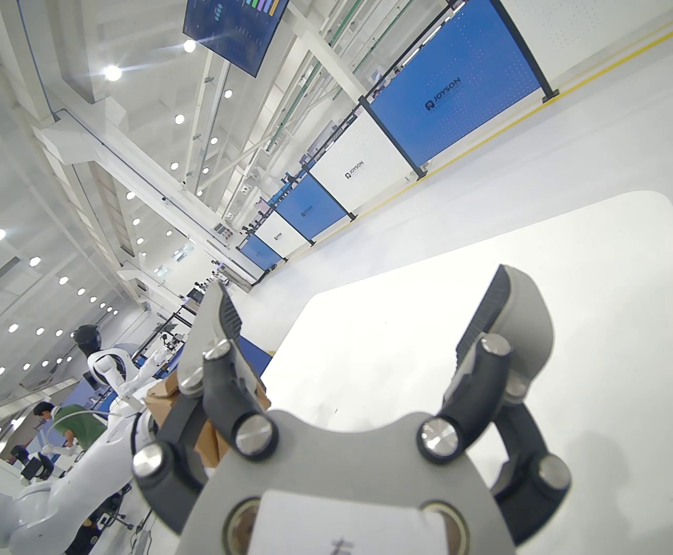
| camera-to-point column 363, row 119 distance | 3.1 m |
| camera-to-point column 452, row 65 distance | 2.3 m |
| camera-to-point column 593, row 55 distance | 1.8 m |
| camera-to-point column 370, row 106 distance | 2.9 m |
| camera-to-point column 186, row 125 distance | 4.5 m |
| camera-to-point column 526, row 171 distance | 1.8 m |
